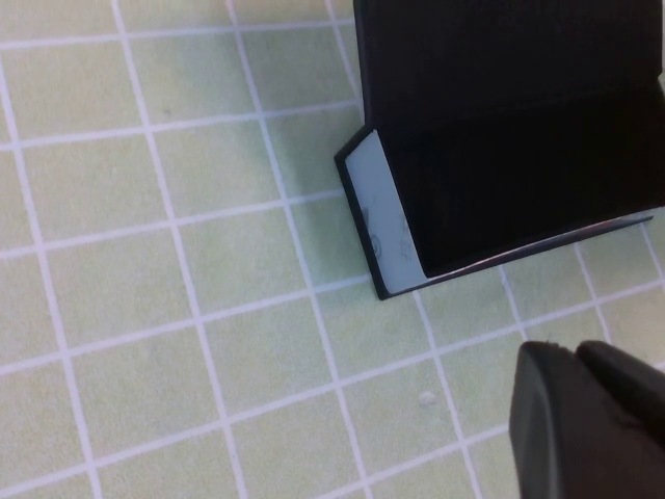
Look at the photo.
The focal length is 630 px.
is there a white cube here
No
Estimate the real-world distance between the spot at x=352, y=375 and the case seen at x=499, y=125. In cm, please.
About 11.9 cm
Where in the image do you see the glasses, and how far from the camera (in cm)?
I'd need a view that shows the glasses, and this one doesn't.
What distance separates the spot at x=408, y=191 from the camera in cm?
About 24.0 cm
